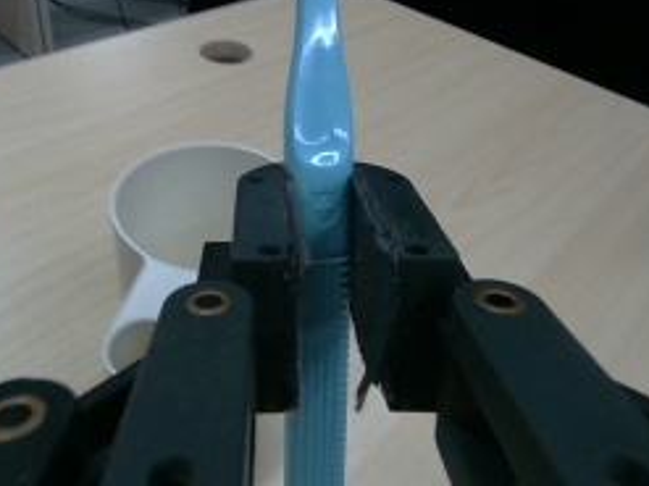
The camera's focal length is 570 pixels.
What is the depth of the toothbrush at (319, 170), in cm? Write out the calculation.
True size ≈ 1.0 cm
Opposite edges: (290, 170), (350, 170)
Size in the image = 350 - 290 = 60 px
Distance from the camera = focal length × true size / size in the image = 570 × 1.0 / 60 = 9.5 cm
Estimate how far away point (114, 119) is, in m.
0.421
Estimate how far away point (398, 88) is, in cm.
50.0
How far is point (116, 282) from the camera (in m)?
0.300
